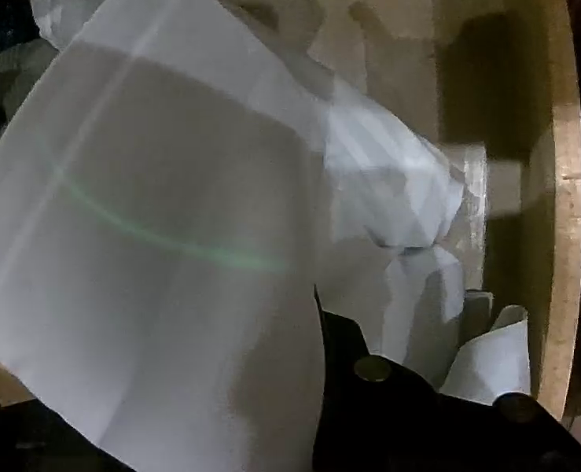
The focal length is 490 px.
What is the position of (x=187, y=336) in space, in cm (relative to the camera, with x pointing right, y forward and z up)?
(-1.6, 7.7, -1.7)

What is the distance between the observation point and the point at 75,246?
71 mm

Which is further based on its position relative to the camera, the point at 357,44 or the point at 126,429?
the point at 357,44

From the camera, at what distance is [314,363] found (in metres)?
0.09

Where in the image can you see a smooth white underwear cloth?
(153, 218)

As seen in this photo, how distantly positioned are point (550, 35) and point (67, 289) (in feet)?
0.49

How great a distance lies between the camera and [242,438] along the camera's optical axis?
0.08 m

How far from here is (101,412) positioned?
69mm

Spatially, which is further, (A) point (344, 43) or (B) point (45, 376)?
(A) point (344, 43)

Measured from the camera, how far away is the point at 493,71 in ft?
0.65

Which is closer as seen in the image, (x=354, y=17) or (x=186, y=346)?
(x=186, y=346)

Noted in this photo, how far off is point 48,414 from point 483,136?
19.4cm

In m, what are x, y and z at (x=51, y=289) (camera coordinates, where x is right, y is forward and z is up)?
(-0.036, 0.068, -0.009)

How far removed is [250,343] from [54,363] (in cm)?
3.2

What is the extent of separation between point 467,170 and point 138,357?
0.558ft

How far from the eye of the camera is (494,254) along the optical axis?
199mm

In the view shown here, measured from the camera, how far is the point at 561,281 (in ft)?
0.43

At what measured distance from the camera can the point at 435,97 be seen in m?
0.20
